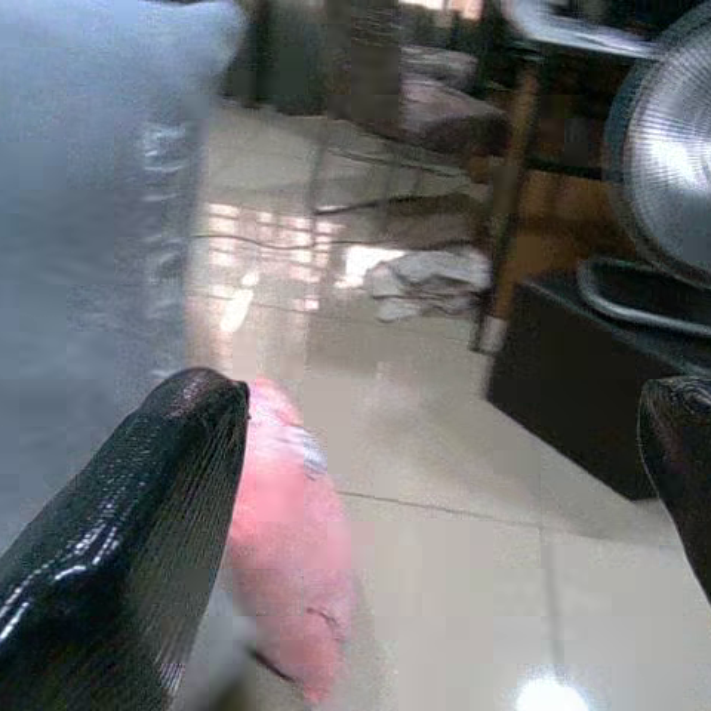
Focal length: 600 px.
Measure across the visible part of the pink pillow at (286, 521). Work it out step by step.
Real size ≈ 36.6 cm
Endpoints: (277, 387), (297, 683)
Apparent size = √((297 − 277)² + (683 − 387)²) = 297 px
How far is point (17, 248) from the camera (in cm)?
21.0
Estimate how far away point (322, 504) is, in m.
0.73
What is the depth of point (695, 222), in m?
0.95
